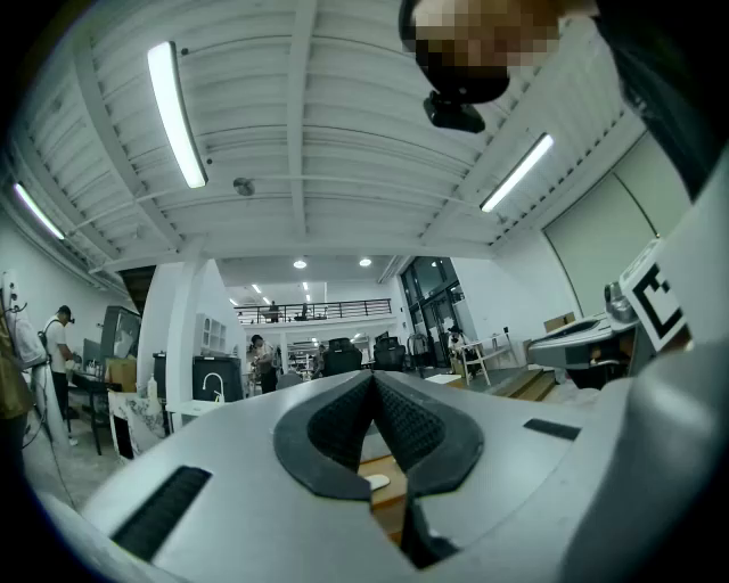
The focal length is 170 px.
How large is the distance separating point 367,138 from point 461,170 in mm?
1142

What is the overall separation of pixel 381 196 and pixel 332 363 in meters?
2.172

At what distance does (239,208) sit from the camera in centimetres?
159.3

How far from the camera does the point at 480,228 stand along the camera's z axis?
2.717 meters

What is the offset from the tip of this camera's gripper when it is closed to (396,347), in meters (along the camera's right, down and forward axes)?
(0.387, 0.783, 2.290)

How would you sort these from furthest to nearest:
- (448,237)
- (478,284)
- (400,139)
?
1. (478,284)
2. (448,237)
3. (400,139)

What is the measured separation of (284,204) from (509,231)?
3977 millimetres

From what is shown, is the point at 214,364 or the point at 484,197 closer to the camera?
the point at 214,364

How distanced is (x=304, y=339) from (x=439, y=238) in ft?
14.973

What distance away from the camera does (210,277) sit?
2841 mm

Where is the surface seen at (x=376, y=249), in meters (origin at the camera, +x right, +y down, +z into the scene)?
(0.100, -0.581, 2.453)

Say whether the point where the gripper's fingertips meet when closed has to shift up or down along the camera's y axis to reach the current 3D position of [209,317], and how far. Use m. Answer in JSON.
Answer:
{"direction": "down", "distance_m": 0.482}

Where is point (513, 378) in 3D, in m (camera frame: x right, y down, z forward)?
(2.437, 1.509, 2.233)

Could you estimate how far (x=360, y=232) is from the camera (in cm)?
232.6

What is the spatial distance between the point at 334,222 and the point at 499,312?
3797 mm

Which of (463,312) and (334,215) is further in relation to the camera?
(463,312)

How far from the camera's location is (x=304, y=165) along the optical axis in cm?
137.0

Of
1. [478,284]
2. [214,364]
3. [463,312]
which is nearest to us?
[214,364]

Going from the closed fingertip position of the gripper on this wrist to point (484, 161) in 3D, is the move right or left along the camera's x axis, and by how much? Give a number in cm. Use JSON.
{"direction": "right", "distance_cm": 123.8}

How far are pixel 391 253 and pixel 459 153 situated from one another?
1.606 meters

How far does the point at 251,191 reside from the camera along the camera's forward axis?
1137mm

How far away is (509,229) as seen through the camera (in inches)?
111.13

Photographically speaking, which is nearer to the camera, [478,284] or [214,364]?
[214,364]

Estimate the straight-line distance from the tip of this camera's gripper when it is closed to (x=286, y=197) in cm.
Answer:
207.5

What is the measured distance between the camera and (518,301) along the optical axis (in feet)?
9.351

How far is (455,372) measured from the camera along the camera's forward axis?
11.771 ft

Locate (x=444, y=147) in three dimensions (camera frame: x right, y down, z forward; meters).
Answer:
(0.750, -1.426, 1.348)
